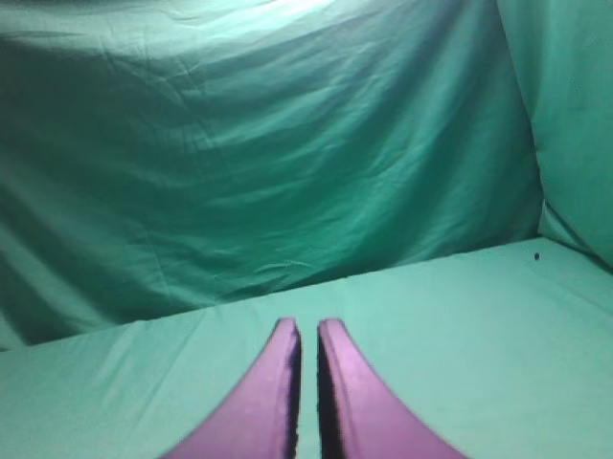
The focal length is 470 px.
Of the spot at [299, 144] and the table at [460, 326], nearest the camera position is the table at [460, 326].
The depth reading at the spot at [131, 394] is 58.2 cm.
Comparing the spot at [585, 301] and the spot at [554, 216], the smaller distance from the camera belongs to the spot at [585, 301].
